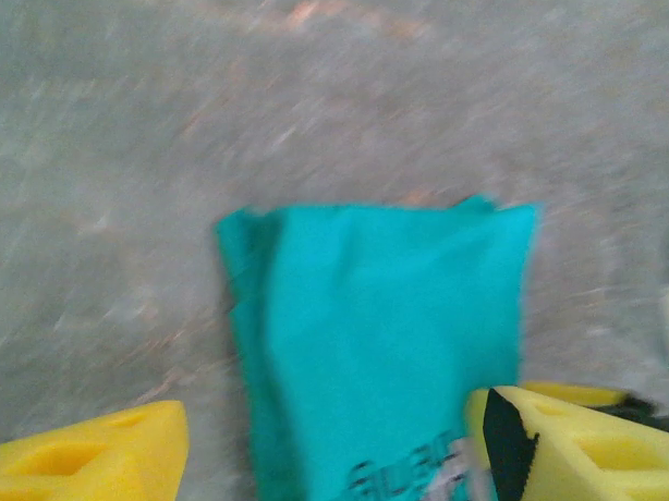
Give me the range from the camera to point (119,232). Answer in a sentence. Answer: It's 167 millimeters away.
Tell me the distance from the camera to point (551,308). Tell me briefly. Answer: About 305 millimeters.
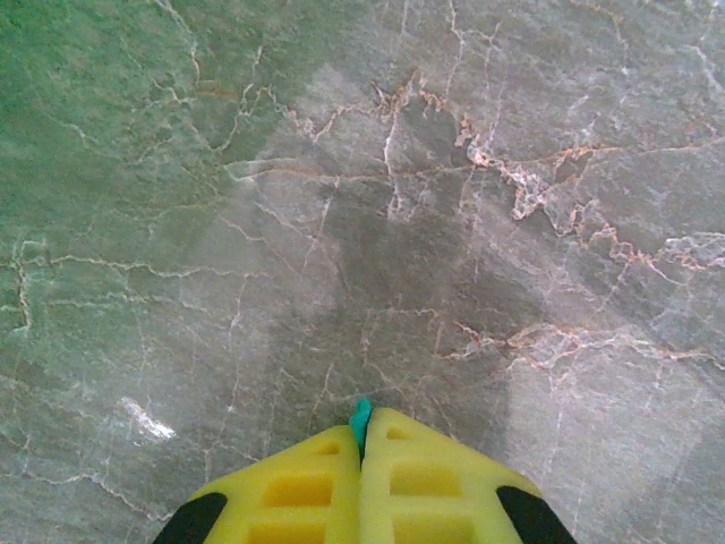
Give me the range from the camera to point (568,289). Answer in a sentence. Answer: It's 90 millimeters away.
Tell me the distance from the camera to point (400,337). Tell me briefly. Answer: About 94 millimeters.
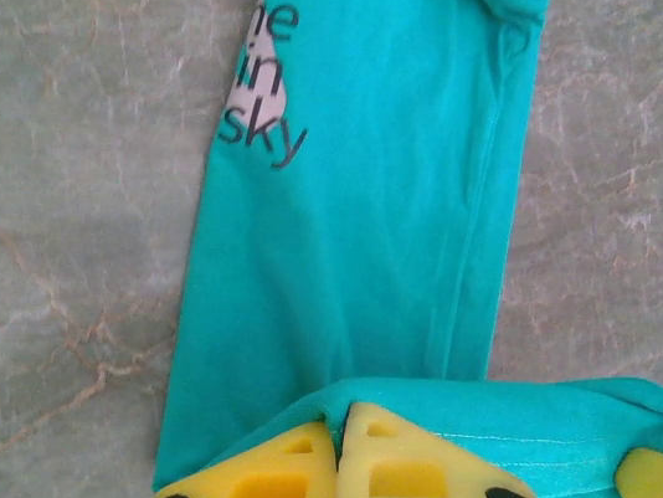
Give me the range from the camera to point (631,91). Answer in a sentence. Answer: It's 307 millimeters away.
Tell me the distance from the camera to point (409,41). Tell me briefly. Answer: About 226 millimeters.
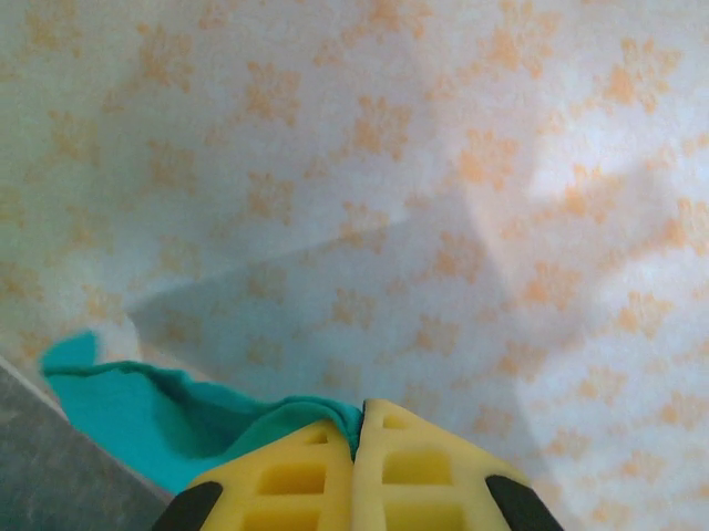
Give me the range from the camera to point (484,56). Answer in a sentence. Answer: It's 326 millimeters away.
Tell me the distance from the camera to point (70,445). Tell me briefly. Answer: About 543 millimeters.
